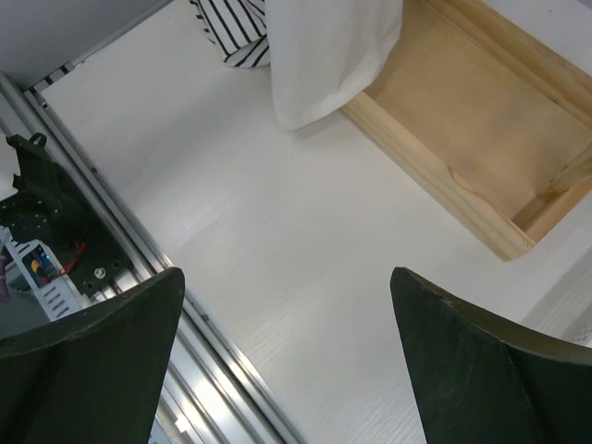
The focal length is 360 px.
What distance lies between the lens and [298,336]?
1.392 ft

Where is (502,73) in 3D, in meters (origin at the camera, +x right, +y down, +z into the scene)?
(0.293, -0.215, 0.508)

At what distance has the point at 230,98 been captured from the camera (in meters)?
0.53

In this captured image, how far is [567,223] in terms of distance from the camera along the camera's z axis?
44.5 centimetres

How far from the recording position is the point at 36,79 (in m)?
0.58

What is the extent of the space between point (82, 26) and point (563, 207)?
0.73m

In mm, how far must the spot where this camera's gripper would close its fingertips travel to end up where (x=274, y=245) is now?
311

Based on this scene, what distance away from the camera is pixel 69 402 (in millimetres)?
72

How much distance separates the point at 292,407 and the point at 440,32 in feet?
1.81

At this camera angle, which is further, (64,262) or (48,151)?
(48,151)

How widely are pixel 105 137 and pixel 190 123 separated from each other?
0.12 metres

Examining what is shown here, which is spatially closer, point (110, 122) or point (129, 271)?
point (129, 271)

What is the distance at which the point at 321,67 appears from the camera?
0.41 metres

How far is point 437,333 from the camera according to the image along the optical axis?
0.341ft

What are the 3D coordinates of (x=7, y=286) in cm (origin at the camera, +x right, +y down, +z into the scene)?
(-37.5, 8.0, 46.7)

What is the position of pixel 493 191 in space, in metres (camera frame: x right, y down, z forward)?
(0.252, -0.042, 0.458)

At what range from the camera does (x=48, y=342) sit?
7.2 centimetres

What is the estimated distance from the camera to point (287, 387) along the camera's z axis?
0.41 metres

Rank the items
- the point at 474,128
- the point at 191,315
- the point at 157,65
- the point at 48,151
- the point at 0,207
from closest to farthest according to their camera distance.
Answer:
the point at 0,207
the point at 191,315
the point at 474,128
the point at 48,151
the point at 157,65

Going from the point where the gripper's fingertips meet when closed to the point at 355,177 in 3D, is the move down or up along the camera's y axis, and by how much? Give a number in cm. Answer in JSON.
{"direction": "up", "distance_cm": 8.4}

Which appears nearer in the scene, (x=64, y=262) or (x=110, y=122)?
(x=64, y=262)

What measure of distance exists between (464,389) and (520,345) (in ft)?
0.07

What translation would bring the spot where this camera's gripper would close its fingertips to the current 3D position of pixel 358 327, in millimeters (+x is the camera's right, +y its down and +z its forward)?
(77, 100, 274)

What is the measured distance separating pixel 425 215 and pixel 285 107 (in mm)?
221

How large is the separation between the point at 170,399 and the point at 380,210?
0.34 m

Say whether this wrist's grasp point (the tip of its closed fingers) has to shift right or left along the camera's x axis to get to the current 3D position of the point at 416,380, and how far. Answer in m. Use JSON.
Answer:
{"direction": "right", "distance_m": 0.044}

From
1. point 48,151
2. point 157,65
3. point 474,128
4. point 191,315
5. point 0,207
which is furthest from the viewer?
point 157,65
